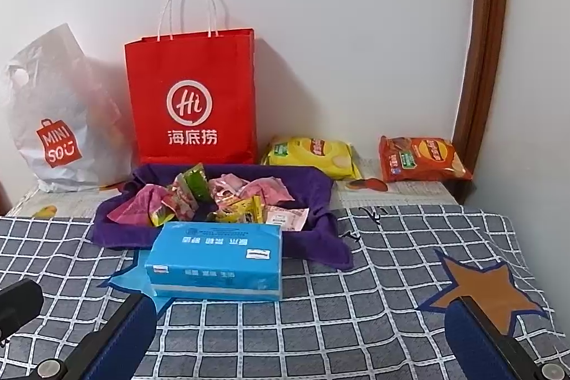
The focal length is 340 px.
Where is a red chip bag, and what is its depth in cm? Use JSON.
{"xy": [406, 158], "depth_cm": 66.9}
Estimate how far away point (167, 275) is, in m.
0.360
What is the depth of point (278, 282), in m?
0.366
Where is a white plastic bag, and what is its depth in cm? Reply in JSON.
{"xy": [65, 120], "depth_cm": 49.7}
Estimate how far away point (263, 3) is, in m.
0.566
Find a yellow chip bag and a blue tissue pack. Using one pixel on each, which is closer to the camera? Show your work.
Yellow chip bag: at (329, 155), depth ≈ 65.9 cm
Blue tissue pack: at (197, 261), depth ≈ 36.2 cm
Comparison: 36.2 < 65.9
Answer: blue tissue pack
